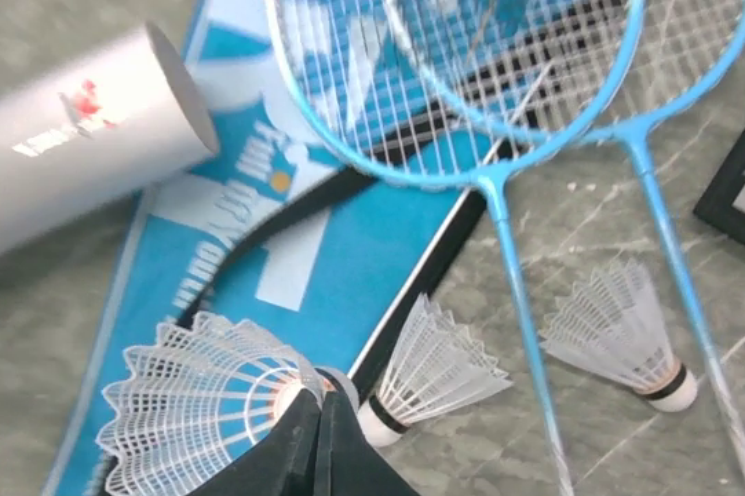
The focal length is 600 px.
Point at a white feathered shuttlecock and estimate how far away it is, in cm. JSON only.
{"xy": [632, 350], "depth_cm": 28.6}
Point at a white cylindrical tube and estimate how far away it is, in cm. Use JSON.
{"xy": [92, 132], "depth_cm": 27.5}
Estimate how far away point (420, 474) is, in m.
0.330
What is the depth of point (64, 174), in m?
0.284
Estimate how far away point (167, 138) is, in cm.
28.0
